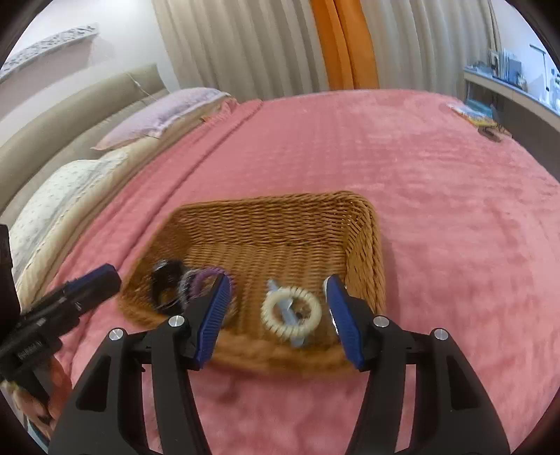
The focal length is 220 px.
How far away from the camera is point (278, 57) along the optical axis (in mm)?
1350

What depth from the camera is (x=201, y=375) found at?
6.96 inches

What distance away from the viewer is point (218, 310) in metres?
0.100

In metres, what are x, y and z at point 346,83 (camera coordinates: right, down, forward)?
(0.539, -1.158, 1.396)

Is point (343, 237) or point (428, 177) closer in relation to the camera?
point (343, 237)

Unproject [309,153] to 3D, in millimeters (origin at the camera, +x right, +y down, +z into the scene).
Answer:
(68, -168, 467)

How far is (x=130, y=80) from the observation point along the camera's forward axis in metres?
0.948

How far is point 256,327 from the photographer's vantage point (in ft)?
0.665

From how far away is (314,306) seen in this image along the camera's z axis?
0.617ft

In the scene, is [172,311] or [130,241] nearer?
[172,311]

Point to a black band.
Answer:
(168,277)

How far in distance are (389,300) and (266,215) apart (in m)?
0.175

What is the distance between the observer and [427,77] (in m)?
1.133

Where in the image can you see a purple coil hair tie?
(207, 275)

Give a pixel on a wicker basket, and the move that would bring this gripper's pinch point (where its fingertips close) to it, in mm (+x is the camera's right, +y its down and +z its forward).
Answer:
(280,217), offset (0, -49, 136)

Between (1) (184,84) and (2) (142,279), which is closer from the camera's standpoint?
(2) (142,279)

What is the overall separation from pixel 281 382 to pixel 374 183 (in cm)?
31.3

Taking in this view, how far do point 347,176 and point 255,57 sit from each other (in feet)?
5.592

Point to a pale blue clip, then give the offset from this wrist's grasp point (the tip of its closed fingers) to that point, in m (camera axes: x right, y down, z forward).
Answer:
[288, 314], offset (0.008, 0.044, 0.061)

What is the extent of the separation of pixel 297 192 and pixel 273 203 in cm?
11.2

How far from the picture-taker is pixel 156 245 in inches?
10.67
